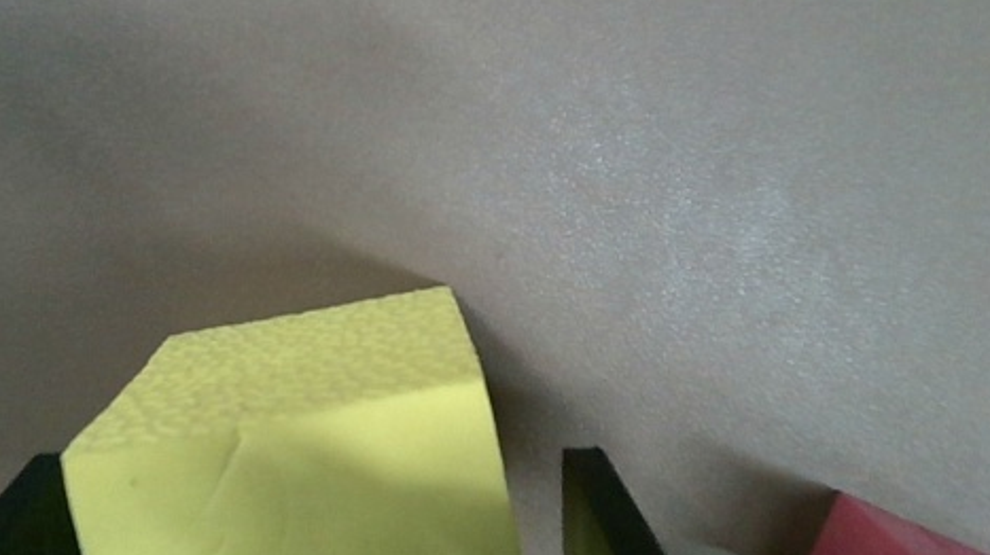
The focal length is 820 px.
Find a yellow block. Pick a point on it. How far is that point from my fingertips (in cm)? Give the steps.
Where the fingertips would meet: at (321, 460), depth ≈ 16.4 cm
Yellow block: at (289, 496), depth ≈ 11.0 cm
Forward = object depth - fingertip depth = 11.0 - 16.4 = -5.4 cm
Right of the fingertips ≈ -0.1 cm
Down from the fingertips ≈ -1.5 cm
Straight-line distance = √(forward² + right² + down²) = √((-5.4)² + (-0.1)² + (-1.5)²) = 5.6 cm
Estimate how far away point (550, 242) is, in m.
0.170
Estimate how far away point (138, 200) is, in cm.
16.9
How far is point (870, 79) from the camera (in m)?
0.168
